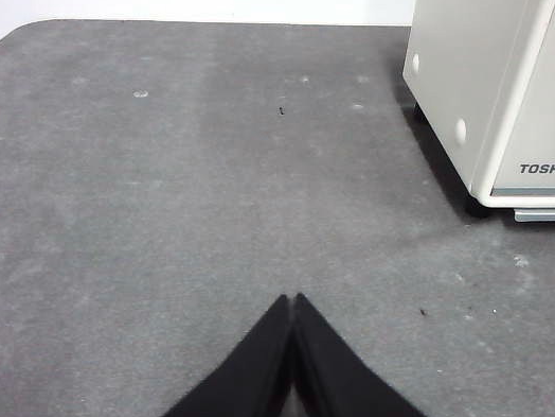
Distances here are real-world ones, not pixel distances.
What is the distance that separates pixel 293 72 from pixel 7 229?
1.114 feet

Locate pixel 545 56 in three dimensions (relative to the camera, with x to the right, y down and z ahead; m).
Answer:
(0.140, -0.079, 0.246)

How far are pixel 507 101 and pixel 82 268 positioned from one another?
263mm

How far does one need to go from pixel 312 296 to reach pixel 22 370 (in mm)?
149

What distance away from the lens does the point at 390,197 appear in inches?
13.92

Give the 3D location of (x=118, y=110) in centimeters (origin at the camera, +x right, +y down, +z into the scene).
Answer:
(-14.9, -9.1, 45.3)

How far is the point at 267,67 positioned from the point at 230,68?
43 mm

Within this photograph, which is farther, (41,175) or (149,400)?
(41,175)

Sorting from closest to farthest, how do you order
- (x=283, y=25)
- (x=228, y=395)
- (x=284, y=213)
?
(x=228, y=395) < (x=284, y=213) < (x=283, y=25)

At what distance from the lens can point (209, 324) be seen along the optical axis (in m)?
0.26

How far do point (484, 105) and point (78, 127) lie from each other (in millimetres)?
329

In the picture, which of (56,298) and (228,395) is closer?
(228,395)

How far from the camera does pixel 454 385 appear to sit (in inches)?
9.20

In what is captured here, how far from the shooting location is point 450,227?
328mm

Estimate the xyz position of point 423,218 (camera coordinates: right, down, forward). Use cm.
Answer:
(10.2, 0.7, 33.6)

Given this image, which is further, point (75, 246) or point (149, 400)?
point (75, 246)

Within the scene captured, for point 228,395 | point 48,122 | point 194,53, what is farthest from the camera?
point 194,53

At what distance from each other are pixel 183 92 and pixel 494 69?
30.9 centimetres

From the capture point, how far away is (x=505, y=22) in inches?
10.29

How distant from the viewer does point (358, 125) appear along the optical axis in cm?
44.4

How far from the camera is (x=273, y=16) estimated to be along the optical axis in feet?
2.21

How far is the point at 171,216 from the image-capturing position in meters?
0.33

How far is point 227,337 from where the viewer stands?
253 millimetres
